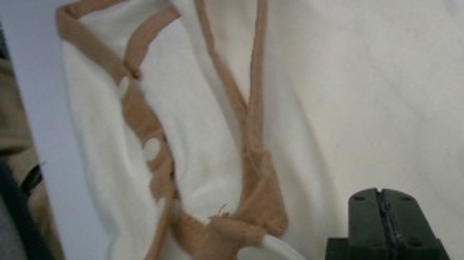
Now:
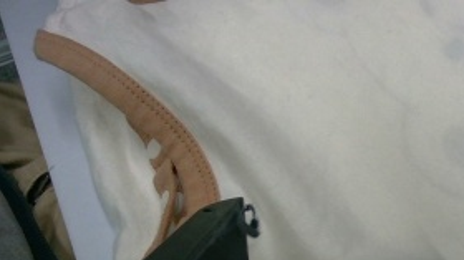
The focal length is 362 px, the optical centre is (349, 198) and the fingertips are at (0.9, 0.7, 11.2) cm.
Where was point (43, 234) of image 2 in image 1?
[38, 228]
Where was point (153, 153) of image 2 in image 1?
[150, 154]
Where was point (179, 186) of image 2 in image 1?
[176, 192]
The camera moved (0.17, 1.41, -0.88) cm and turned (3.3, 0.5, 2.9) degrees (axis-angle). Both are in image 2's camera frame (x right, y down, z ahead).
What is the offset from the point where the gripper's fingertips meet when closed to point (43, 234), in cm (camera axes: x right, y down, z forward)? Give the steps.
In image 1: (38, 228)
Lens distortion: small
Corrected for the turn = (38, 228) rotated by (-3.3, -0.5, -2.9) degrees = (32, 265)
Disparity in y = 265 − 234 = 31 px
Pixels from centre = 265 − 198 = 67 px
Depth = (focal length × move down − pixels from centre × move ahead) / disparity = (362 × 1.41 − 67 × (-0.88)) / 31 = (510.42 − (-58.96)) / 31 = 569.38 / 31 = 18.4 cm
Right of the camera ≈ -15.7 cm
Down from the camera ≈ 1.9 cm
Offset = (right, down, depth) − fingertips = (-15.7, 1.9, 18.4) − (0.9, 0.7, 11.2) = (-16.6, 1.2, 7.2) cm
Between the fingers? no
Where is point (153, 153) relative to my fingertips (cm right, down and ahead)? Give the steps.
In image 1: (150, 154)
Lens distortion: small
Corrected for the turn = (150, 154) rotated by (-3.3, -0.5, -2.9) degrees = (145, 185)
Disparity in y = 185 − 153 = 32 px
Pixels from centre = 185 − 198 = -13 px
Depth = (focal length × move down − pixels from centre × move ahead) / disparity = (362 × 1.41 − (-13) × (-0.88)) / 32 = (510.42 − 11.44) / 32 = 498.98 / 32 = 15.6 cm
Right of the camera = (x − centre x) × depth / focal length = (153 − 349) × 15.6 / 362 = -8.4 cm
Down from the camera = (y − centre y) × depth / focal length = (153 − 198) × 15.6 / 362 = -1.9 cm
Offset = (right, down, depth) − fingertips = (-8.4, -1.9, 15.6) − (0.9, 0.7, 11.2) = (-9.3, -2.6, 4.4) cm
Between the fingers? no
